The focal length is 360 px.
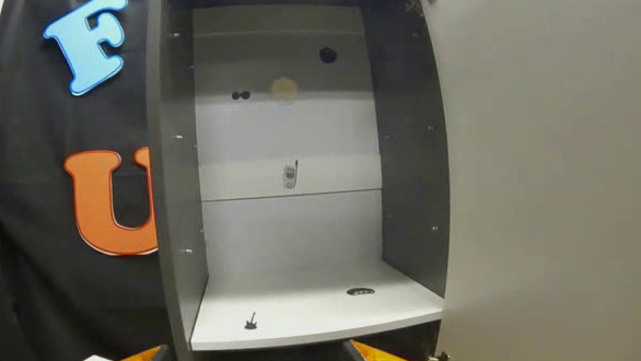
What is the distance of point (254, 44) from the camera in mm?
613

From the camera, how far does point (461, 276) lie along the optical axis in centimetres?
38.5

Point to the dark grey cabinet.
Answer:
[177, 183]

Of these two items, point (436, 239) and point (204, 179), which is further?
point (204, 179)

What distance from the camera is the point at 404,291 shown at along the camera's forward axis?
0.484m

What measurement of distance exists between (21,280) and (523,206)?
1024 millimetres

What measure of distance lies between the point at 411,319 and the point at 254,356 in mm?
346

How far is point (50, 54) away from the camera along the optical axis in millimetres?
667

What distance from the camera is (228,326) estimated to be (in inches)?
14.85

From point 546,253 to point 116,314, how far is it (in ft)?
2.749

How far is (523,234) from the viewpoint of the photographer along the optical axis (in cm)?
29.8

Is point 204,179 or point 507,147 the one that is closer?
point 507,147

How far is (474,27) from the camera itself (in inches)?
12.73

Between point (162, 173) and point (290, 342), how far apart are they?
0.251m

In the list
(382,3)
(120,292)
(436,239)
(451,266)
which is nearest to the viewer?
(451,266)

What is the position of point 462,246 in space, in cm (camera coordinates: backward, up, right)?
(-38.6, -8.5, 17.1)

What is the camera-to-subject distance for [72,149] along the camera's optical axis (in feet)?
2.213

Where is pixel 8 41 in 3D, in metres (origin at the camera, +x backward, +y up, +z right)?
(-0.610, 0.476, -0.841)
